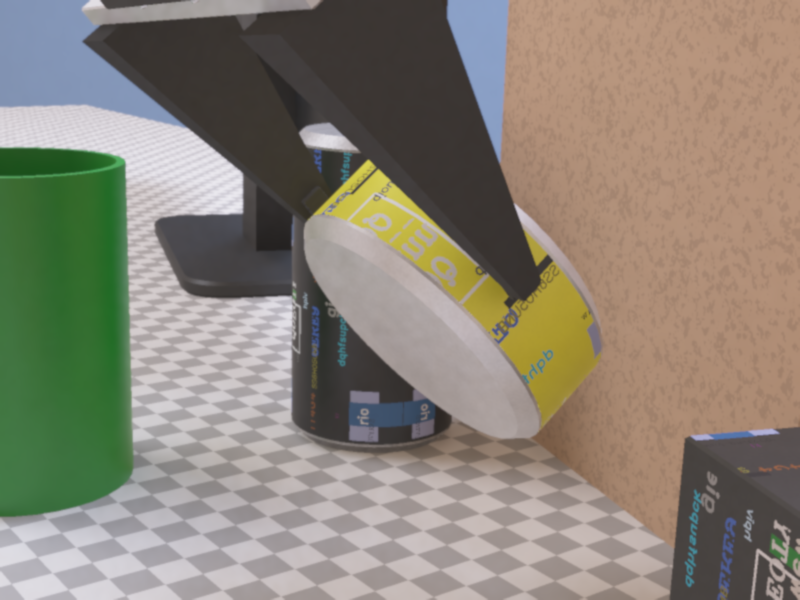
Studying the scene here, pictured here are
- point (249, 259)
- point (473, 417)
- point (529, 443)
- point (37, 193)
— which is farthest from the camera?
point (249, 259)

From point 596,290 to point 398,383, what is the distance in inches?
3.29

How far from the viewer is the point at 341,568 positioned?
0.37m

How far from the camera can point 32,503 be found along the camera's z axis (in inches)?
15.79

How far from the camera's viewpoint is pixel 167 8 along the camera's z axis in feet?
0.92

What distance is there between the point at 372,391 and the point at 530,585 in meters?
0.12

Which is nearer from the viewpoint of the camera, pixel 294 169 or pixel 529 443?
pixel 294 169

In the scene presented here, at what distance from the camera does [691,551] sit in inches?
10.49

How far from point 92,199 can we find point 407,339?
12.9 cm

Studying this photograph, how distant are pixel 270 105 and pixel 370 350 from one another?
5.31 inches

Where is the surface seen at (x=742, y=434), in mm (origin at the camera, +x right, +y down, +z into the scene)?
(77, 30, 268)

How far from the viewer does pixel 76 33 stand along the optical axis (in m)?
3.67

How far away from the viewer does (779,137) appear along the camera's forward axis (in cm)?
33.0

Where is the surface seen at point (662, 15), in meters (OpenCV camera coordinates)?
(0.083, -0.090, 0.381)

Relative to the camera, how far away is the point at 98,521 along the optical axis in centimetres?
39.9

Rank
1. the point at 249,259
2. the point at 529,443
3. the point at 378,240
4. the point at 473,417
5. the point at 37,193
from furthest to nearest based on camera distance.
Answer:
the point at 249,259, the point at 529,443, the point at 37,193, the point at 473,417, the point at 378,240

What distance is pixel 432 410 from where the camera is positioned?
1.536 ft

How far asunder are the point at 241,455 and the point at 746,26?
0.793 ft

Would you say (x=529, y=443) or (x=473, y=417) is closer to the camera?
(x=473, y=417)

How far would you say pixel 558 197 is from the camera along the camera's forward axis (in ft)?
1.49

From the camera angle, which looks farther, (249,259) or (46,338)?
(249,259)

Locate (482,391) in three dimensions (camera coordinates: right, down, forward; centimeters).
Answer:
(2.1, 2.4, 31.2)

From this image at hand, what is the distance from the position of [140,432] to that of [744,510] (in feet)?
0.96
